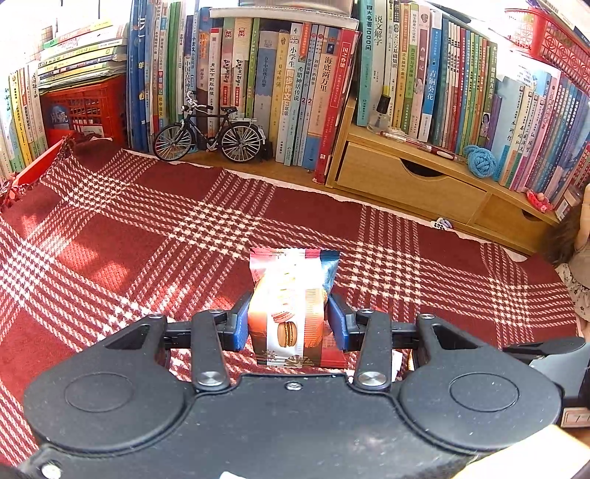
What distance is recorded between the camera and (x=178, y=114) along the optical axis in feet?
1.283

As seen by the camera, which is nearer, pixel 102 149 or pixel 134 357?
pixel 134 357

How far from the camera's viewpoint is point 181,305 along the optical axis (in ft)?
0.761

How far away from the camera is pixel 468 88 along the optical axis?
12.47 inches

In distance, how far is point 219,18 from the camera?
0.958 ft

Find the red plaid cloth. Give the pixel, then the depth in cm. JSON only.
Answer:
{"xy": [148, 236], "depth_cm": 28.2}

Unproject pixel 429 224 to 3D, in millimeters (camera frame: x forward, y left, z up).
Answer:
(381, -204, 13)

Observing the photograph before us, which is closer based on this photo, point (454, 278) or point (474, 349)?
point (474, 349)

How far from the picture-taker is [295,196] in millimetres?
371

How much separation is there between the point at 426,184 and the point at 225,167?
306 mm

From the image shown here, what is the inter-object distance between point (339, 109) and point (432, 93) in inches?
6.12

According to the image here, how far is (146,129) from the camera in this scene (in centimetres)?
39.6

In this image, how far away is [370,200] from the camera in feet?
1.333

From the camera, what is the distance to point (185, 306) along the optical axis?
0.762 feet

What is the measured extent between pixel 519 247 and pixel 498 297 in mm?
176

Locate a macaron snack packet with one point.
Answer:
(290,306)

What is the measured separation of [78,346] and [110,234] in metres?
0.142

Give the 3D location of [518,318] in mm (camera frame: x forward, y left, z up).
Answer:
(269, -307, -117)

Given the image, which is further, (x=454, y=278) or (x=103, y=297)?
(x=454, y=278)
